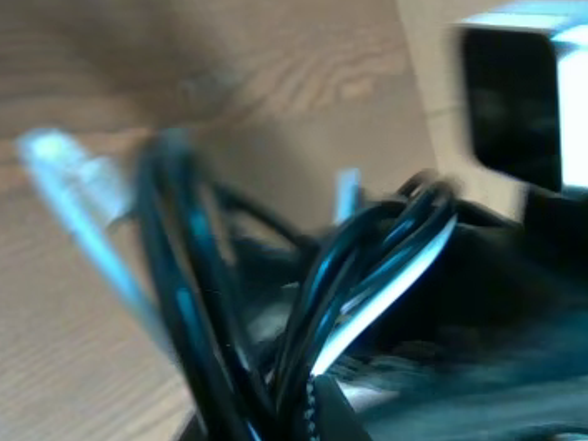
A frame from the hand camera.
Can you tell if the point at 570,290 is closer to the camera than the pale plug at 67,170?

Yes.

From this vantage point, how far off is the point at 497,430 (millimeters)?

108 mm.

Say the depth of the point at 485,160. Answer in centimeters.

15.3 cm.

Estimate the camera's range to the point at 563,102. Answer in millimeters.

119 mm.

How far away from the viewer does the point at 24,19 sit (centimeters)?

31.8 cm.

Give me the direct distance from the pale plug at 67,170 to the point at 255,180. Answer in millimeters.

189 mm.

